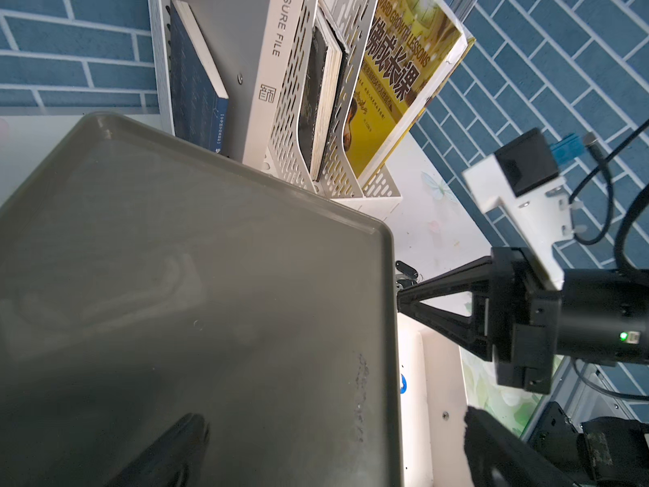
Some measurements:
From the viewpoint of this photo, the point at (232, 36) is 0.245 meters away.
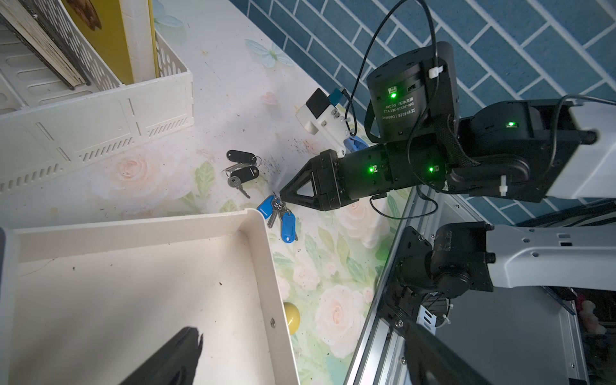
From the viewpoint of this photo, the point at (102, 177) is 0.272 meters away.
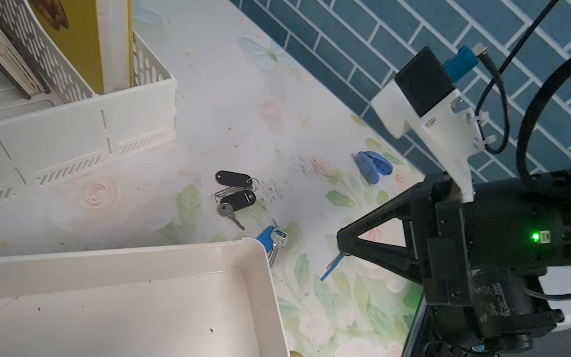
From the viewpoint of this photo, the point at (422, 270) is 0.192 meters away.
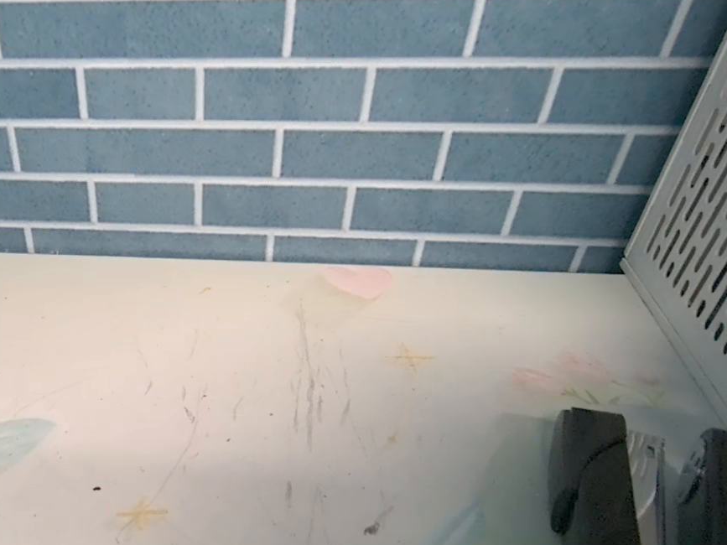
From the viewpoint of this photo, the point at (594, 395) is 0.374 meters away.
